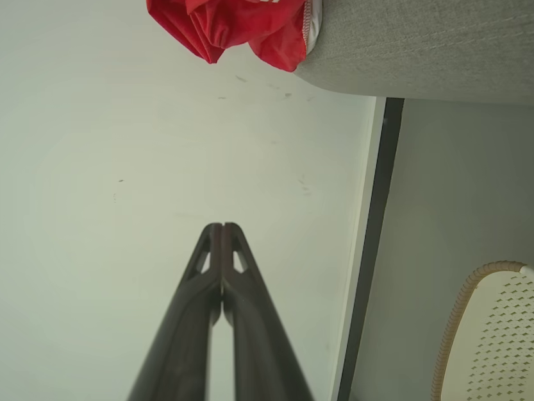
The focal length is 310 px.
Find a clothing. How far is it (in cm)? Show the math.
Position in the image: (234, 14)
Opposite edges: (155, 20), (302, 20)
Size in the image = 302 - 155 = 147 px
Physical size ≈ 13.0 cm
Distance from the camera = focal length · physical size / size in the image = 310 · 13.0 / 147 = 27.4 cm
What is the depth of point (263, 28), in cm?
26.8
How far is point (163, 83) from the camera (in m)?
0.564
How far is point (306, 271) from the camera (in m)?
0.790
